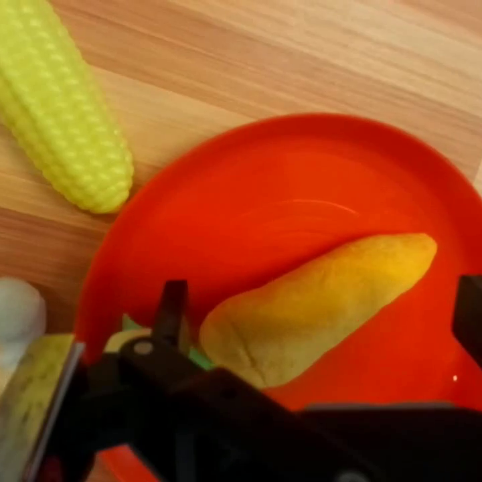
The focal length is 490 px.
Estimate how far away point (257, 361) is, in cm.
18.8
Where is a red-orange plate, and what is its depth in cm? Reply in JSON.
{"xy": [281, 167], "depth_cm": 20.3}
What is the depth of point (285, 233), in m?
0.209
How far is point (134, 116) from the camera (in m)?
0.193
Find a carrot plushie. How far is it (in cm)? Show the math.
Pixel: (314, 310)
Opposite edges: (211, 362), (434, 258)
Size in pixels = √((434 − 211)² + (362 − 258)²) = 246 px
Physical size ≈ 10.5 cm
Distance = focal length × physical size / size in pixels = 490 × 10.5 / 246 = 20.9 cm
